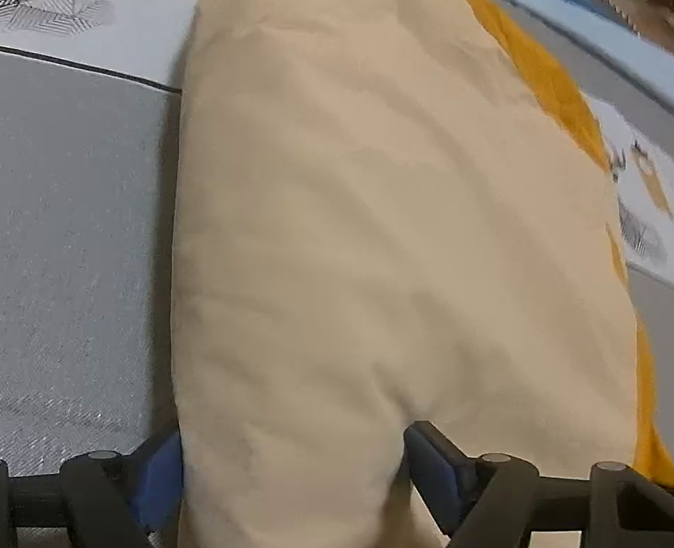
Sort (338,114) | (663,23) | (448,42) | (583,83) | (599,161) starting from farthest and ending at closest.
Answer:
(663,23) → (583,83) → (599,161) → (448,42) → (338,114)

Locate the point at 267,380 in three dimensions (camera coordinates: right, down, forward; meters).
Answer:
(-0.021, 0.032, 0.156)

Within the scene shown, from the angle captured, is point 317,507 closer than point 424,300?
Yes

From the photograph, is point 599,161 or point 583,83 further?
point 583,83

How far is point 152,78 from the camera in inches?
12.13

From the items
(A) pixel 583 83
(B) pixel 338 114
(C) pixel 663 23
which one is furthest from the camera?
(C) pixel 663 23

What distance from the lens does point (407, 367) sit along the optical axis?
0.578 feet

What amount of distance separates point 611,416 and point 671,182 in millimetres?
680

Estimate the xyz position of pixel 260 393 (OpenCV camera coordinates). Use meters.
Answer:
(-0.023, 0.035, 0.154)

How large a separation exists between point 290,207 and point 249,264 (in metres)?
0.03

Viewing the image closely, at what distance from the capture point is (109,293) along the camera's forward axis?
23.0cm

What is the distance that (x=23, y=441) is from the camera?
18.0 cm

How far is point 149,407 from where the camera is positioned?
0.702 ft

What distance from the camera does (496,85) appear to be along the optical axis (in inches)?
12.06

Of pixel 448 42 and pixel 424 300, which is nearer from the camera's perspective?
pixel 424 300

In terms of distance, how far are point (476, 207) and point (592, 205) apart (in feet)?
0.46

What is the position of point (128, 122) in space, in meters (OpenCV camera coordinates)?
(-0.119, -0.089, 0.282)

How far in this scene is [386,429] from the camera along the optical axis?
15.8 centimetres

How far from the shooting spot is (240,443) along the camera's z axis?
148 millimetres

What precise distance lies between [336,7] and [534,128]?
0.15 m

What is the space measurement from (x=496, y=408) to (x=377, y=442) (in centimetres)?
6.3

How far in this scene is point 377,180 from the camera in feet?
0.66

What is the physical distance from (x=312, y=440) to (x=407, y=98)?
16.2 centimetres
